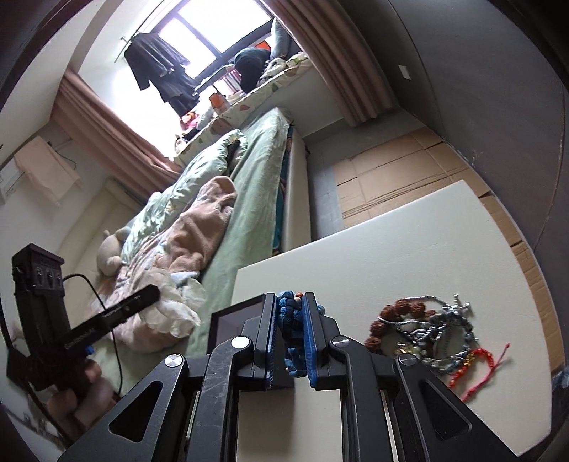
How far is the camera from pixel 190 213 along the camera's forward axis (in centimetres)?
59.0

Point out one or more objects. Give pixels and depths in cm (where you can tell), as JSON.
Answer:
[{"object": "blue braided bracelet", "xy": [291, 326]}, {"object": "white counter", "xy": [408, 248], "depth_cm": 25.0}, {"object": "bright window", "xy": [213, 36]}]

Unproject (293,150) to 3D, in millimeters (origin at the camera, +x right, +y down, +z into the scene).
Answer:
(35, -539, 1172)

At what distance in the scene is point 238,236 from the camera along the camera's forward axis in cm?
53.2

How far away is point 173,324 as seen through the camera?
0.181m

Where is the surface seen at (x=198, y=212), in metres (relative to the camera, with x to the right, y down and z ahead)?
(-0.256, -0.092, 0.587)

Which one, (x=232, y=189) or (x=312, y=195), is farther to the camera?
(x=312, y=195)

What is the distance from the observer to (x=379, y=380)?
0.062 metres

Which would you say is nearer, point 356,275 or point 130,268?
point 356,275

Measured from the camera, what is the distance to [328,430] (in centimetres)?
17.1

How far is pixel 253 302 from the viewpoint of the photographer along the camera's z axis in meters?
0.286

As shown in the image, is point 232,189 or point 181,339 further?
point 232,189

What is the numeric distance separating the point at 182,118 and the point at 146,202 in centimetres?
109.8

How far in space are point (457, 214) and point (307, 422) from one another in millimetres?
316

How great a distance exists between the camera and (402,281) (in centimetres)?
23.3

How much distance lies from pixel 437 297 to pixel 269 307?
0.196 meters

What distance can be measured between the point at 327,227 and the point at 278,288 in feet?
2.390

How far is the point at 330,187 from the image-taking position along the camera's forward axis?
1.209 m
